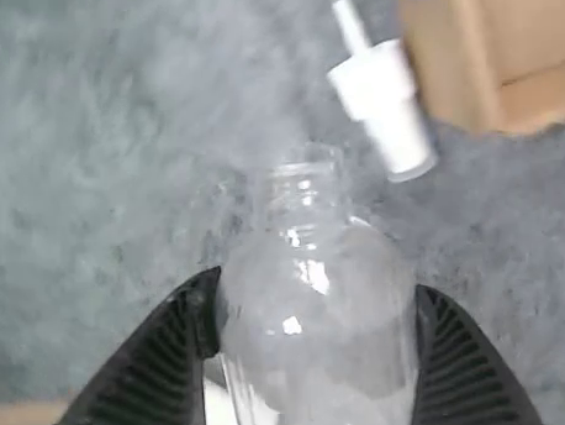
### depth from camera for pixel [559, 355]
Answer in cm. Digits only.
22.4

### what is distance between pixel [73, 350] and pixel [337, 178]
Answer in cm. Digits only.
11.2

### How far is pixel [312, 58] away from pixel [559, 355]? Answer in cm. Digits only.
15.8

### Estimate the camera's range to pixel [237, 171]. Answer in cm. Digits only.
19.8

### Measure how far pixel [24, 96] and pixel [401, 63] are from each other. Answer in cm. Digits only.
12.2

